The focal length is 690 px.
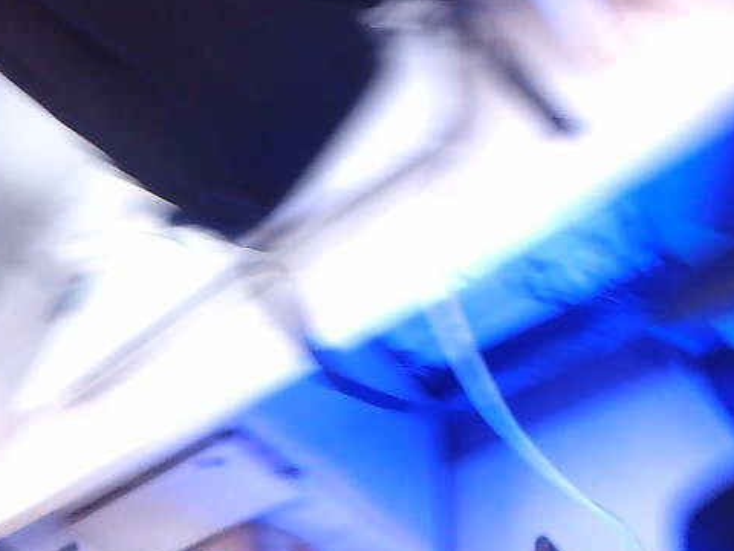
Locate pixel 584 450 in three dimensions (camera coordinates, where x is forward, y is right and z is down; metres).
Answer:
(1.333, 0.419, 0.337)

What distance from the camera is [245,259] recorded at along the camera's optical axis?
0.817 meters

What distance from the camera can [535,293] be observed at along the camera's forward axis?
1331mm

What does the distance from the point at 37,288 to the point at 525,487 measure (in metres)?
1.030

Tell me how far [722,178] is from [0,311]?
1.114 m

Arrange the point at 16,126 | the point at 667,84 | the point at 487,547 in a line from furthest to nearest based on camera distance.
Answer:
1. the point at 487,547
2. the point at 16,126
3. the point at 667,84

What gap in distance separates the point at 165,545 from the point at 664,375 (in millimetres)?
997

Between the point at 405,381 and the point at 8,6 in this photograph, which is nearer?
the point at 8,6

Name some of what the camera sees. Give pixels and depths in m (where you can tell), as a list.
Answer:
- backpack (159, 65)
- desk (555, 172): 0.596 m

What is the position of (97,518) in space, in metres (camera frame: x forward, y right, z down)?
(1.260, -0.483, 0.434)

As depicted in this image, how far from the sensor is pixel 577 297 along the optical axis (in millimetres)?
1330

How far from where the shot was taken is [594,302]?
1.332m

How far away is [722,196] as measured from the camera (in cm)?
80.8

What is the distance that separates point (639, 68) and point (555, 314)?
828 millimetres

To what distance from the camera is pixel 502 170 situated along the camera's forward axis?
65.9 centimetres

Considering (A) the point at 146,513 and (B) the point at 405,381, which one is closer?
(A) the point at 146,513

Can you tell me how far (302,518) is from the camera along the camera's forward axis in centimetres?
136.3

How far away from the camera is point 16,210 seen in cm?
122.4
